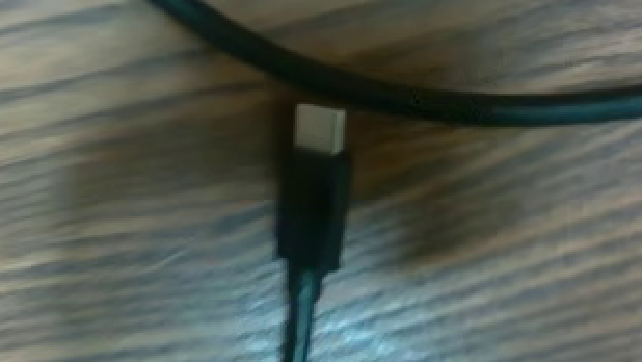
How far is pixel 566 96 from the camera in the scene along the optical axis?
0.115 m

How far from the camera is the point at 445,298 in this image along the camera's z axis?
0.124 meters

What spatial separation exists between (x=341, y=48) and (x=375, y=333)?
52mm

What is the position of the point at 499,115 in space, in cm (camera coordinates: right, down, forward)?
(2.8, -1.1, 11.5)

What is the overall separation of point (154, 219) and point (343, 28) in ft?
0.151

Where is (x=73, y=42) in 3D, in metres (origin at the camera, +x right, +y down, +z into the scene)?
(-0.041, -0.023, 0.108)

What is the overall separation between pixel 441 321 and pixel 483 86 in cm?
4.2

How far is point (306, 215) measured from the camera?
0.383 feet

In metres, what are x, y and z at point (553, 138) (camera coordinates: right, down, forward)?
(0.037, -0.007, 0.117)

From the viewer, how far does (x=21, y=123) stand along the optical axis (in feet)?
0.365

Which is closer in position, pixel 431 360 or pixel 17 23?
pixel 17 23

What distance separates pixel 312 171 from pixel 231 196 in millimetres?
15

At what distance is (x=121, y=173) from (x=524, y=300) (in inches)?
2.92

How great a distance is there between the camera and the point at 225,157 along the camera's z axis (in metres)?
0.115

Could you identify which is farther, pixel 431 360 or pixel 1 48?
pixel 431 360

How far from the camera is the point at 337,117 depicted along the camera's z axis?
0.372ft

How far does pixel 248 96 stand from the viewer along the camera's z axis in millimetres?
112

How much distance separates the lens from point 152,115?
0.112m

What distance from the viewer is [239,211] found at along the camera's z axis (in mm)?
118

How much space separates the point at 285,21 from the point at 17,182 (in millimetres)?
55
